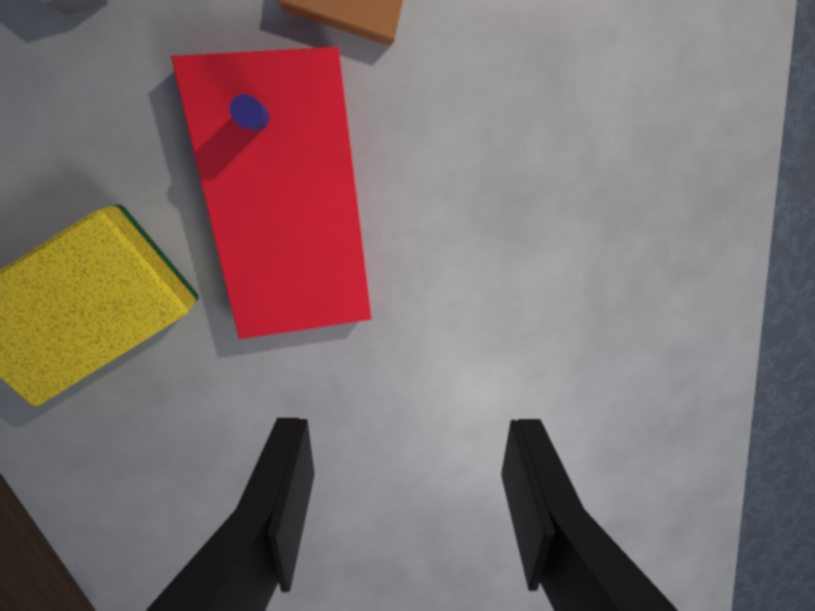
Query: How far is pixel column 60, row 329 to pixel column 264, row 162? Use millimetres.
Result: 123
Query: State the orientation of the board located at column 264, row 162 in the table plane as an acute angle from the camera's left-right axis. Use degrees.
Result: 85
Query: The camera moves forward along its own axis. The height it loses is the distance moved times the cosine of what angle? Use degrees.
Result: 22
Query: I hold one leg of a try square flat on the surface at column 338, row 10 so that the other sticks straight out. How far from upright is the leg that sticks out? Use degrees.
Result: 1
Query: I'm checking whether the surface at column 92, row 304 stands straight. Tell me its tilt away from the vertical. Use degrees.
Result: 90
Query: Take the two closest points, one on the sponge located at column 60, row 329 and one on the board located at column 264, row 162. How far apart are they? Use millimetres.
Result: 19
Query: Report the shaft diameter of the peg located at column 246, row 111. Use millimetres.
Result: 12
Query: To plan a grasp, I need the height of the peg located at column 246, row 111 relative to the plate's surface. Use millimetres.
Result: 27
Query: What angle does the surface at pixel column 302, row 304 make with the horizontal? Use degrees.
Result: 0
